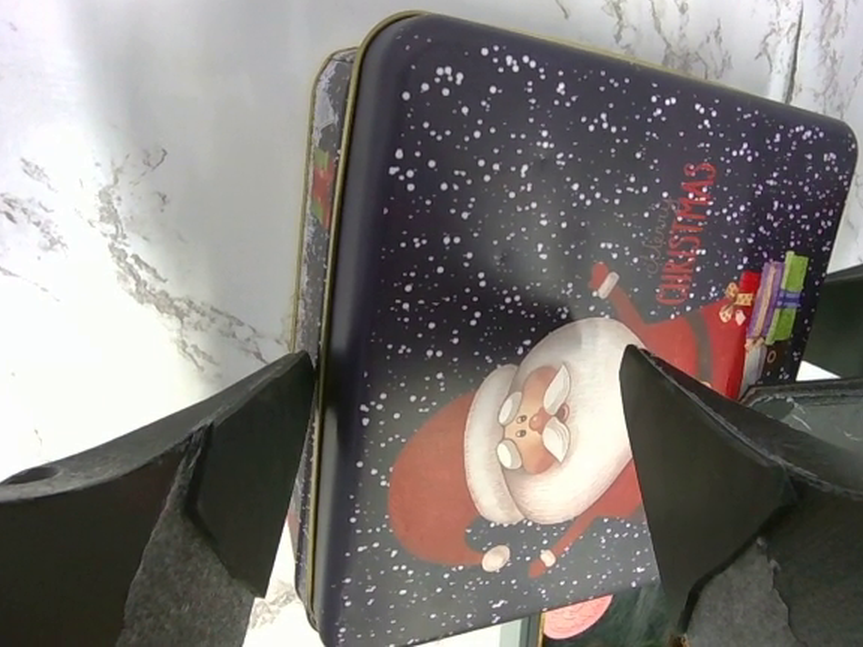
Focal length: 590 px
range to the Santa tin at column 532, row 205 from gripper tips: 1.7 in
